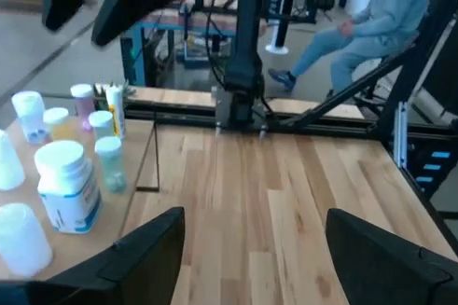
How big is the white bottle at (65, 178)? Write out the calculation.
True size ~ 9.1 cm
Endpoints: (56, 142), (80, 233)
Apparent size = sqrt((80 - 56)**2 + (233 - 142)**2) = 94 px
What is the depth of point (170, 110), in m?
0.76
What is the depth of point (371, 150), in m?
0.74
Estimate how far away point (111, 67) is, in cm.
290.9
